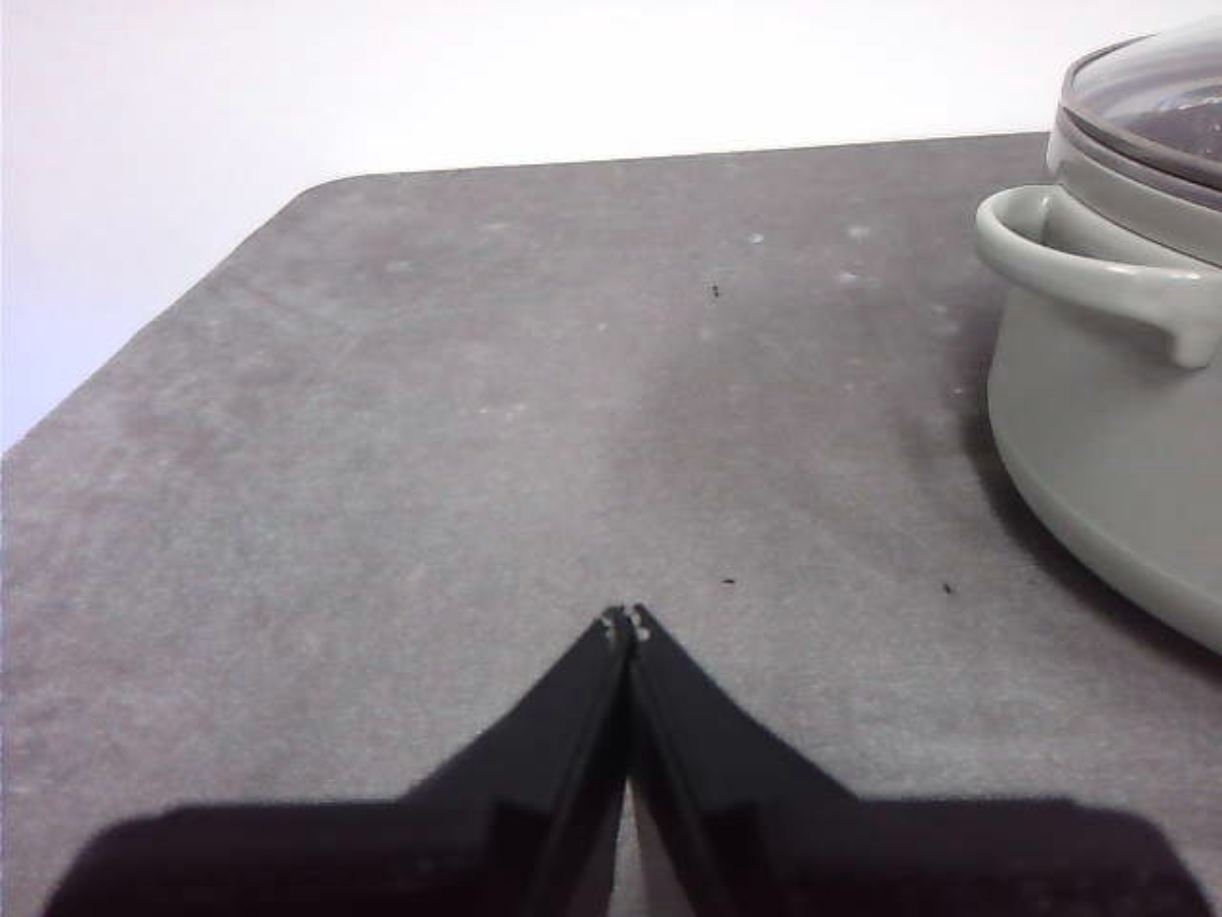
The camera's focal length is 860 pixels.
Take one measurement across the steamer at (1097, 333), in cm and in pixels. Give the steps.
Real span ≈ 18.4 cm
Edges: (1097, 50), (1097, 574)
Span in pixels = 574 - 50 = 524 px
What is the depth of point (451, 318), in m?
0.512
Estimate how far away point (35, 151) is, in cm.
74.3
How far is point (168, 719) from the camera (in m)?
0.278
